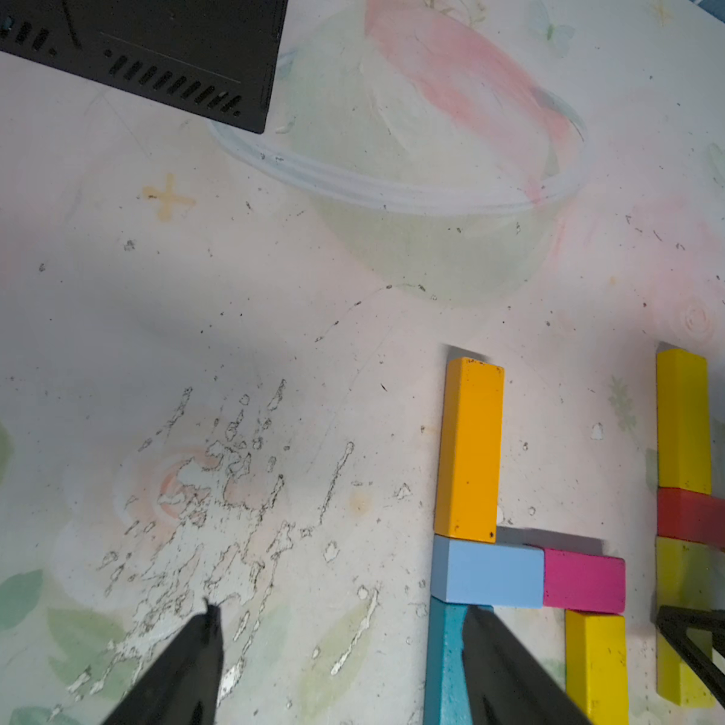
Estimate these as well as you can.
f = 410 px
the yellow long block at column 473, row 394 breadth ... 3 cm.
